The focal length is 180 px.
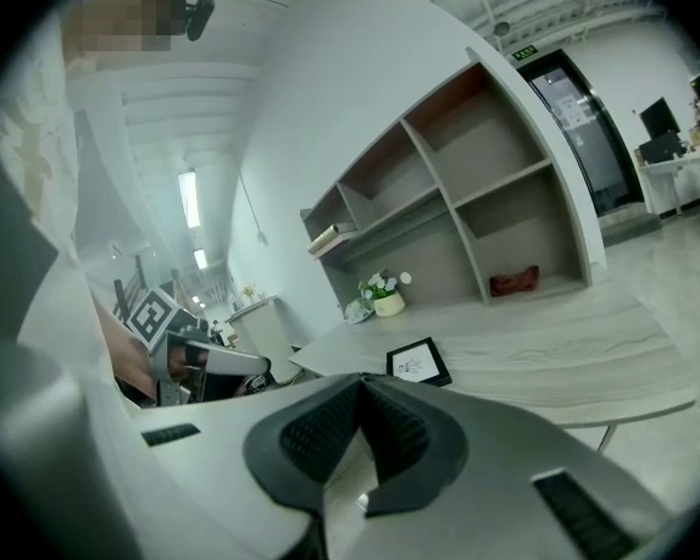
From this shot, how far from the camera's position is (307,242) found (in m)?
1.206

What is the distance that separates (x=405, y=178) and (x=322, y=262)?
1.744 ft

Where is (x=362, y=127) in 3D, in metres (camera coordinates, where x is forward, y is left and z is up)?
(0.629, -0.046, 0.629)

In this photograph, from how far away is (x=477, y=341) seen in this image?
1.031ft

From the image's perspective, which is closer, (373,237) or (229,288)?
(373,237)

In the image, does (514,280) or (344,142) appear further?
(344,142)

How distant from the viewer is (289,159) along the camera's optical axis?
3.416ft

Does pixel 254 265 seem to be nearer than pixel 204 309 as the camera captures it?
Yes

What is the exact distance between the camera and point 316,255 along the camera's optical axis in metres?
0.833

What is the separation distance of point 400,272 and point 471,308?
0.335m

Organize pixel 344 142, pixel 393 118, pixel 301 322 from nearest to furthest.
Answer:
pixel 393 118, pixel 344 142, pixel 301 322

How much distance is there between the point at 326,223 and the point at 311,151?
42.4cm

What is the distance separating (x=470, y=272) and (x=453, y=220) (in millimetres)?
182

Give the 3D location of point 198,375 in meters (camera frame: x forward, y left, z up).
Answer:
(0.172, 0.185, -0.114)

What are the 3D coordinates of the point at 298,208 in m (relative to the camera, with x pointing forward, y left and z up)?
(1.154, 0.345, 0.475)

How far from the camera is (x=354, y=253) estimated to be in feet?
2.877

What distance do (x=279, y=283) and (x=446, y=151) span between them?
178.9 cm

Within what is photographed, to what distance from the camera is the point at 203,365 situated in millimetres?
170

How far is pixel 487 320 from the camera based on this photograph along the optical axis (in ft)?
1.183

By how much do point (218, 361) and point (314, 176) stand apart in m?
1.017

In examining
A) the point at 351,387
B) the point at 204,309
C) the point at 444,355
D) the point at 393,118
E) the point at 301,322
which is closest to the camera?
the point at 351,387

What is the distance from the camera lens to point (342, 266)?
37.57 inches

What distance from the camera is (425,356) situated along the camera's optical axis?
34.1cm
